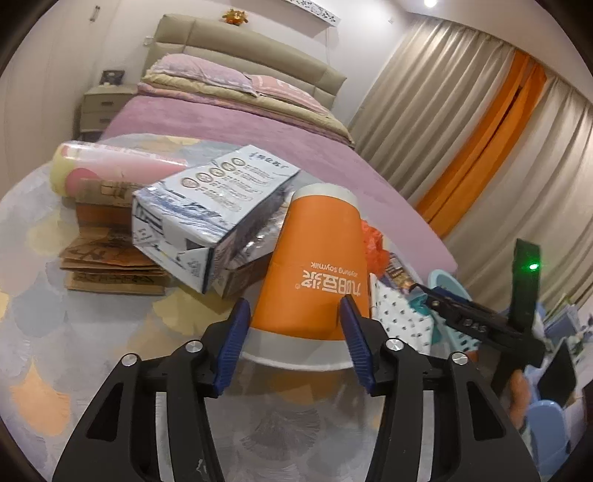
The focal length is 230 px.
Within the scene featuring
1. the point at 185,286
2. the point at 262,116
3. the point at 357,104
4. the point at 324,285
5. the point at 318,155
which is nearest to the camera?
the point at 324,285

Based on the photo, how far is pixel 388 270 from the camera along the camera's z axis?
25.5 centimetres

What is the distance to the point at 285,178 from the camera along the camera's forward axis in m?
0.166

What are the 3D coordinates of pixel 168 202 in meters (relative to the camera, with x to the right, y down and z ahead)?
(-0.060, -0.020, 0.093)

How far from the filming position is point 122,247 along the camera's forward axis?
4.82 inches

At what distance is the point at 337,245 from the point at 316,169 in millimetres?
909

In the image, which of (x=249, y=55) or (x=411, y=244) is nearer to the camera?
(x=411, y=244)

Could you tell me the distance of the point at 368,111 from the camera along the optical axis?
217.4cm

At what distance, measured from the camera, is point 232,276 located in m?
0.141

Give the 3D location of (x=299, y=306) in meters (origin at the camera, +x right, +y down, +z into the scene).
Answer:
(0.001, 0.030, 0.110)

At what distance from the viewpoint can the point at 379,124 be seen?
2063 millimetres

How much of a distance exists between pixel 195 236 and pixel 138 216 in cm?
3.7

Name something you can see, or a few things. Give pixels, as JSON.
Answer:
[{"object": "pastel fan-patterned cloth", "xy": [44, 326]}]

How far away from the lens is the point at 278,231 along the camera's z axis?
176 millimetres

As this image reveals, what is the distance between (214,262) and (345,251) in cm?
7.0

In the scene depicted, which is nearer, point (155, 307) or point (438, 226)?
point (155, 307)

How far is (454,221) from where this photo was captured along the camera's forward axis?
1.538 meters

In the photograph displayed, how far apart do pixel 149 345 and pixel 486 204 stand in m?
1.983
